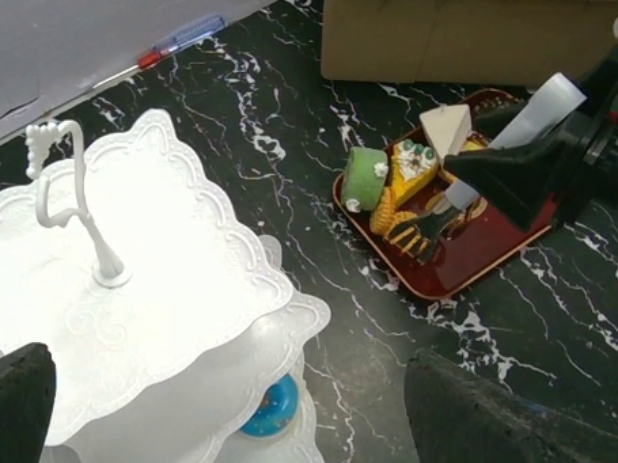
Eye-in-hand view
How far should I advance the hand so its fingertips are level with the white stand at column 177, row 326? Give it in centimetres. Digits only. 9.5
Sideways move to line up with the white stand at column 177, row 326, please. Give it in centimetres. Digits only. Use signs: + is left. 2.8
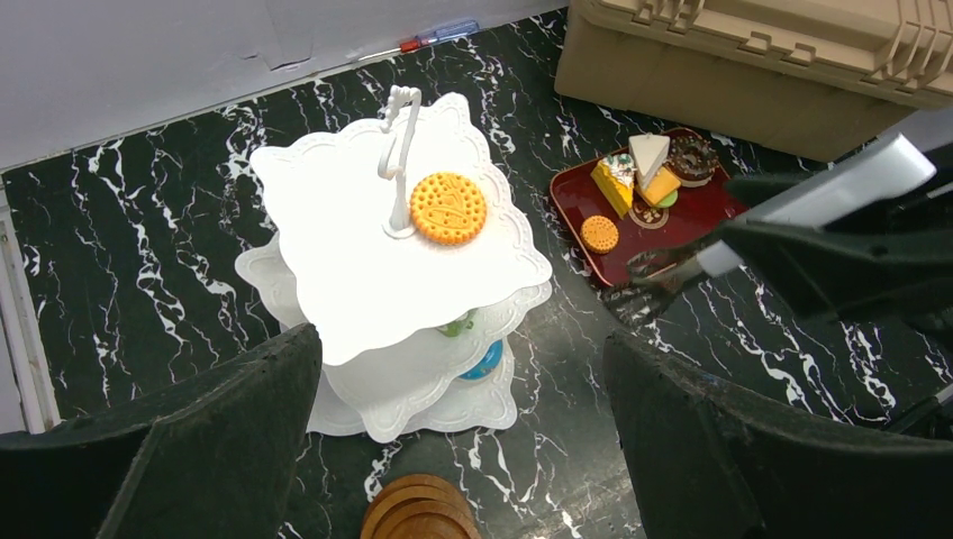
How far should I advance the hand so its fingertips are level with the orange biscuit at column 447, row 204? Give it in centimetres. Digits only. 14.4
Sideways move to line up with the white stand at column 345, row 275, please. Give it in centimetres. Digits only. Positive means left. 6.9
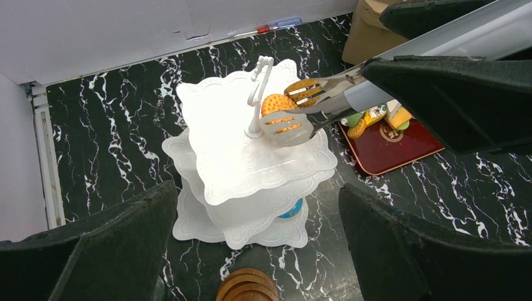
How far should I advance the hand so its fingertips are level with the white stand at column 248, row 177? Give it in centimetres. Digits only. 8.0
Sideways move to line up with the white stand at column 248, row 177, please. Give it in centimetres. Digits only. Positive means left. 1.1
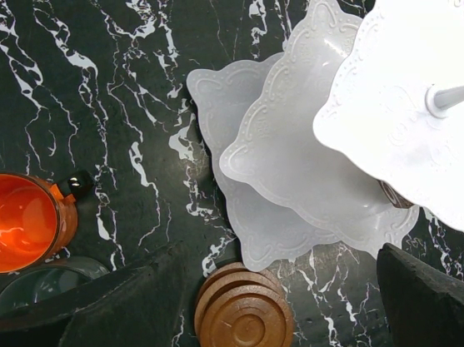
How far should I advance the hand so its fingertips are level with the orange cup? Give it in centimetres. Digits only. 14.3
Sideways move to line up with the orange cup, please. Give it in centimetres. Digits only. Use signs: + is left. 28.4
